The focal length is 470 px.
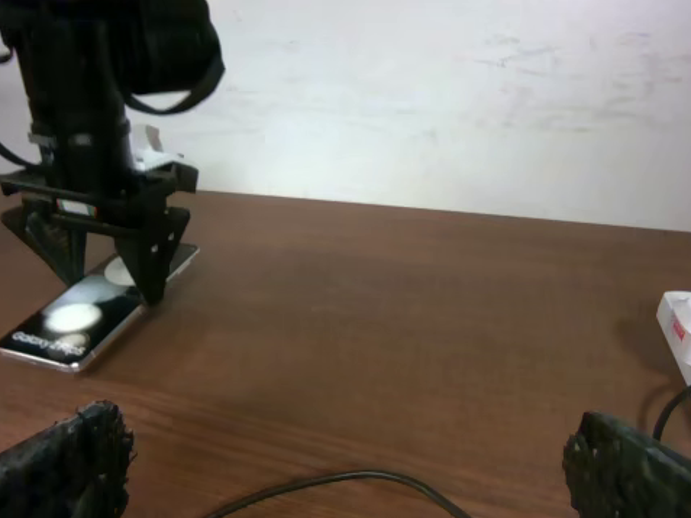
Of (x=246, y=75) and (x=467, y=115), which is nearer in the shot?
(x=467, y=115)

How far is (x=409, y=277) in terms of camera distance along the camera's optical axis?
477mm

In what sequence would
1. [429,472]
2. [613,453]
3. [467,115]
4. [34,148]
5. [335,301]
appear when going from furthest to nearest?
[34,148], [467,115], [335,301], [429,472], [613,453]

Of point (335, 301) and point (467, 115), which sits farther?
point (467, 115)

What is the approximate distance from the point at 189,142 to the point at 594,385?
1.924 feet

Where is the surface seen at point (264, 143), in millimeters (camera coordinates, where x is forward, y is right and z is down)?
(644, -110, -158)

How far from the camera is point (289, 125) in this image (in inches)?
24.51

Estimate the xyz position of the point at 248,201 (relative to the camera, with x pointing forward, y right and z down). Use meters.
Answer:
(0.664, -0.136, -0.081)

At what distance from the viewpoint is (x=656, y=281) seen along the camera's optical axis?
0.457 metres

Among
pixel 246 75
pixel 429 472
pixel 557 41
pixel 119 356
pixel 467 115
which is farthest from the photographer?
pixel 246 75

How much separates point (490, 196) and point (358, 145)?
0.181 meters

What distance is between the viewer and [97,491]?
0.086 m

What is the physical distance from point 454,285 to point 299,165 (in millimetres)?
295

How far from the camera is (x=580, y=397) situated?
1.075ft

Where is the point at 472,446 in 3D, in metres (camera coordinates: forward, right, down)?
(0.295, 0.081, 0.118)

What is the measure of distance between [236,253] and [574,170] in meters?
0.408

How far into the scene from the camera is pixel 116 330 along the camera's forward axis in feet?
1.202

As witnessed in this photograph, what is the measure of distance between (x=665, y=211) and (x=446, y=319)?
1.112 ft

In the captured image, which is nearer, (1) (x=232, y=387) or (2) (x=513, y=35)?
(1) (x=232, y=387)

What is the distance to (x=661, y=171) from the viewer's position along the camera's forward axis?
0.529 metres

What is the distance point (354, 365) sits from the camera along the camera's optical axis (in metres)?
0.363

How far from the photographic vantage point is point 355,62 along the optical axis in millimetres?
563

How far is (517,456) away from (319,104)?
46.8 cm
